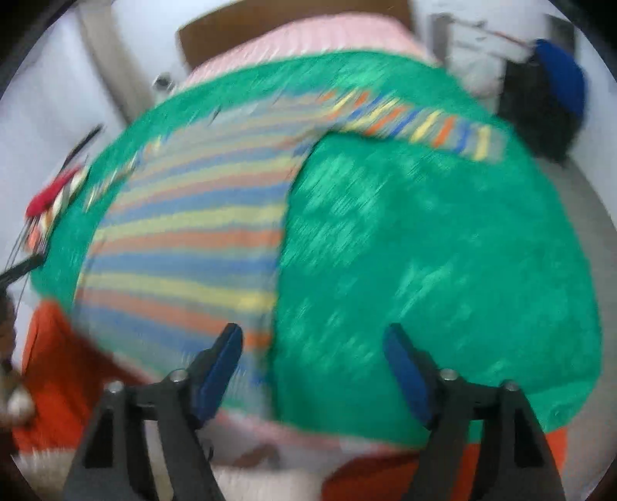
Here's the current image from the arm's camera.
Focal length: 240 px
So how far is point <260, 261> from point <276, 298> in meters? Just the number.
0.034

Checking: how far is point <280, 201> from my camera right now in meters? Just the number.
0.205

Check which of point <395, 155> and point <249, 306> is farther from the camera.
point <395, 155>

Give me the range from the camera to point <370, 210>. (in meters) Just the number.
0.184

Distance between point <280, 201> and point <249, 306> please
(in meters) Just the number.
0.097

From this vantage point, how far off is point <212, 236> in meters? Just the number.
0.200

